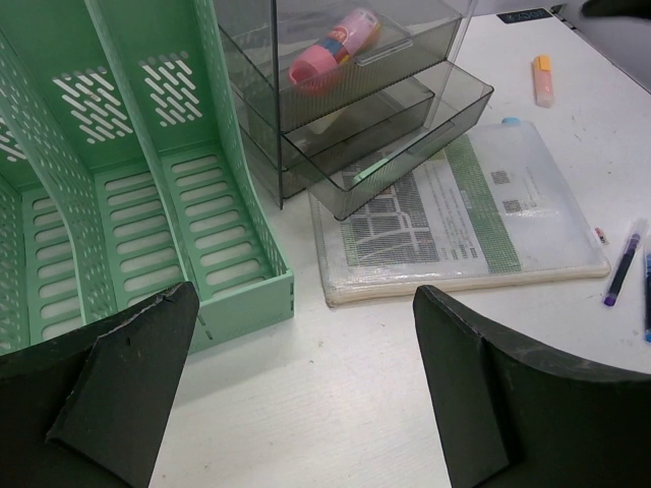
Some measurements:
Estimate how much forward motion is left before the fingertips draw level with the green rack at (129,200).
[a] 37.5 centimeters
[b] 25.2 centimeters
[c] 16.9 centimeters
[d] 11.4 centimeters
[b] 25.2 centimeters
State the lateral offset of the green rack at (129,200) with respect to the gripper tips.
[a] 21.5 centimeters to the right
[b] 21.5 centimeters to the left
[b] 21.5 centimeters to the left
